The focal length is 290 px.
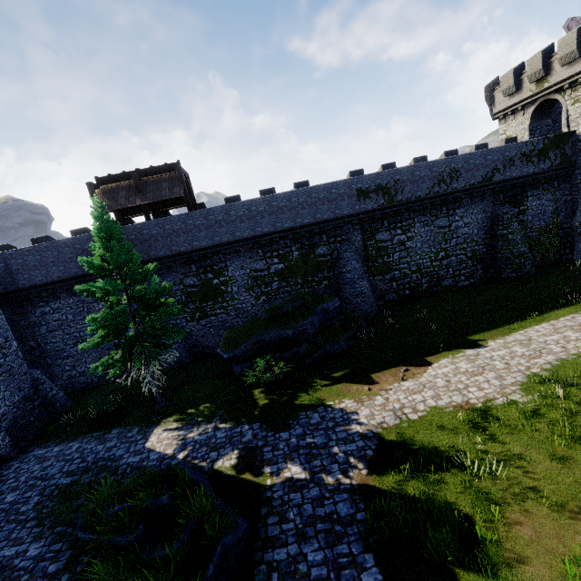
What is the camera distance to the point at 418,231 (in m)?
23.1

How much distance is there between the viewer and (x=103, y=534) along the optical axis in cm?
709

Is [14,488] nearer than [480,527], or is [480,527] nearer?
[480,527]

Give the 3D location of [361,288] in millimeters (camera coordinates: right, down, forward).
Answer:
(5343, -170, 21781)

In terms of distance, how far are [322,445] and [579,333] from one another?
13.2 meters

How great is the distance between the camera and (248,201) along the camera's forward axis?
2045cm

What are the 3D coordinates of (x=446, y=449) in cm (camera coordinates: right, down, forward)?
(491, 503, 916)

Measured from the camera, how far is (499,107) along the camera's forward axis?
28141 millimetres

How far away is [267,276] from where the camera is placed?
2212 cm

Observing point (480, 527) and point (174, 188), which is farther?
point (174, 188)

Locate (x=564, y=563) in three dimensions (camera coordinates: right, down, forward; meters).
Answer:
(5.18, 5.16, 5.50)

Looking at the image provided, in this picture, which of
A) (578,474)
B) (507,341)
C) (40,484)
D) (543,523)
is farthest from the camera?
(507,341)

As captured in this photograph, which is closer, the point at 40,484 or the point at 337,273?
the point at 40,484

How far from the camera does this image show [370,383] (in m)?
13.7

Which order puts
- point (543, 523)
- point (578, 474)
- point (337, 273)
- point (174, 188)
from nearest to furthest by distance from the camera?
point (543, 523), point (578, 474), point (174, 188), point (337, 273)

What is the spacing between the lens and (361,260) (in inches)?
902

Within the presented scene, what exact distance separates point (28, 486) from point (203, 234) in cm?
1537

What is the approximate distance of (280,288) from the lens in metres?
22.4

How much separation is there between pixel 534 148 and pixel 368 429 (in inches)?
1018

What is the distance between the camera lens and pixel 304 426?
11.5 m

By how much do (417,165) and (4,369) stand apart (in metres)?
28.7

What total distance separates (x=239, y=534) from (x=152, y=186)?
20.7m

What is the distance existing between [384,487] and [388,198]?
1896 centimetres
